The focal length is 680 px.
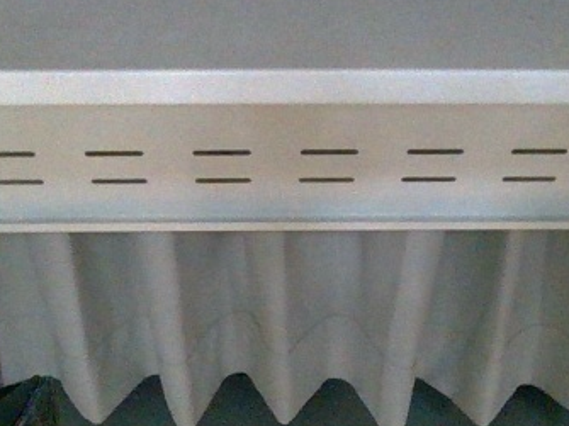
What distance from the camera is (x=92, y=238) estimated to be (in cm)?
72.8

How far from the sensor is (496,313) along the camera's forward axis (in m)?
0.752

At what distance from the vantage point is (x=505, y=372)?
79.9 centimetres

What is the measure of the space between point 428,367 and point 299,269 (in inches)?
8.67

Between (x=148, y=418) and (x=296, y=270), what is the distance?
285 mm

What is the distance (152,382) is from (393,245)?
350mm

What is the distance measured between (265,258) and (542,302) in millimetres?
331

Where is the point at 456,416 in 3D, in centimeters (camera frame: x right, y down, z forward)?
(21.9, 26.0, 86.3)

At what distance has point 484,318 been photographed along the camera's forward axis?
0.770 metres

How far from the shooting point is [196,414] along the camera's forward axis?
2.599 feet

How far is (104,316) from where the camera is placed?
0.756 meters

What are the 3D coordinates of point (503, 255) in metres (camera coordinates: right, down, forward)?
(0.234, 0.046, 0.733)

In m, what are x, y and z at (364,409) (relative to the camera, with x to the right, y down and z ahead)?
(0.100, 0.247, 0.845)

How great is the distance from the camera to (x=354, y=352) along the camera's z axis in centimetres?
78.1

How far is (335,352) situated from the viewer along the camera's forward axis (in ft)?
2.566

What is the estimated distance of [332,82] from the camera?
1.163 feet
